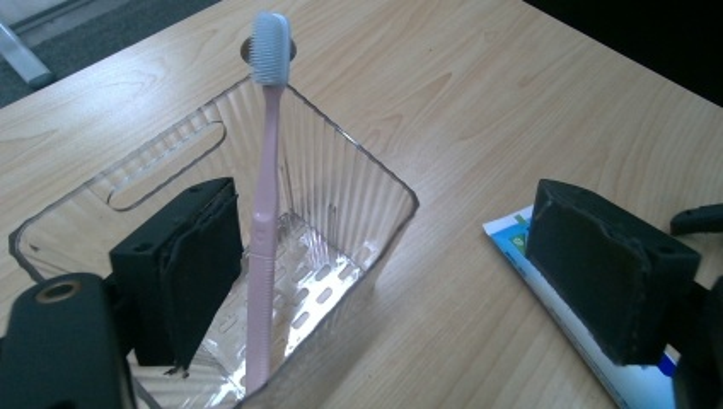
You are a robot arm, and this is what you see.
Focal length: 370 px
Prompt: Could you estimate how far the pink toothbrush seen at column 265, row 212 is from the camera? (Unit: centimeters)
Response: It's roughly 16.8 centimeters from the lens.

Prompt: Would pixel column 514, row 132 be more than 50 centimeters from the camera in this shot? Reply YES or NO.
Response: NO

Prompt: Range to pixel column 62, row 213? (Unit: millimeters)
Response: About 125 millimeters.

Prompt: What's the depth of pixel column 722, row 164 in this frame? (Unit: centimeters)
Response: Somewhere near 30.4 centimeters.

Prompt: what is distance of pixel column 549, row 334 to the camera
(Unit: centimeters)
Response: I'd say 22.8 centimeters.

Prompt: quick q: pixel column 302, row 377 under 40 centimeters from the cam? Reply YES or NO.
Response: YES

